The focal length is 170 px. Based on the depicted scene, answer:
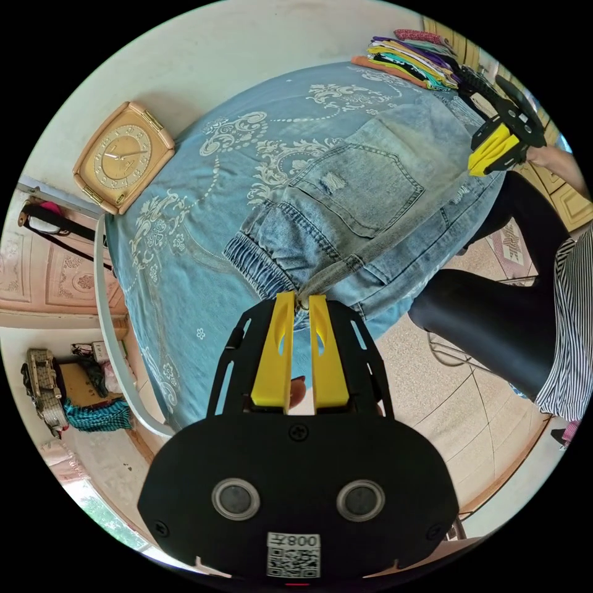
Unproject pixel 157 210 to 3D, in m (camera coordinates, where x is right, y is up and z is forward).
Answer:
(-0.443, 0.288, 0.388)

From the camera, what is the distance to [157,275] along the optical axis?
0.361m

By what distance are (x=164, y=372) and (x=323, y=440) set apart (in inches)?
18.75

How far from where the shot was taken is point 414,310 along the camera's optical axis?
0.301m

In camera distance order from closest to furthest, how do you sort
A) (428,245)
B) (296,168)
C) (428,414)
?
(428,245)
(296,168)
(428,414)

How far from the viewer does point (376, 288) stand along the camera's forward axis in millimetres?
249

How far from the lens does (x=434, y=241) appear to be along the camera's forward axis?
0.765 ft

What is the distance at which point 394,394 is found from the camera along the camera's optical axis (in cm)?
74.9

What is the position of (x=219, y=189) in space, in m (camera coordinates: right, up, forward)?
(-0.192, 0.273, 0.342)

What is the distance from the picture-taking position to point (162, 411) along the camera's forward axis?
31.0cm

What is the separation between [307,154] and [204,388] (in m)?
0.568

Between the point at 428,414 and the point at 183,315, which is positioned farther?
the point at 428,414

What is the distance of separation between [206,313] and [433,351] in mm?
994

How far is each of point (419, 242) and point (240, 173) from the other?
411 millimetres

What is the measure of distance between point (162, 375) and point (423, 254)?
0.625m

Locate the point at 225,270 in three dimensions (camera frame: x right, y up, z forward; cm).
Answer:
(-14.4, 6.3, 31.9)

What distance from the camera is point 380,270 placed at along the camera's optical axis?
244 mm

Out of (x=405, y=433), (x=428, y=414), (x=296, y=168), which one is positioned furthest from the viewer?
(x=428, y=414)

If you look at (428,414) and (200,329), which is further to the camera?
(428,414)

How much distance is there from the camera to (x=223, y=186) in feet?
1.116

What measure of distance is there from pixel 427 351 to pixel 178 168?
1.318 metres

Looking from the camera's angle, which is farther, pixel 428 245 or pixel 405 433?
pixel 428 245

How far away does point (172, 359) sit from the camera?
1.101 feet
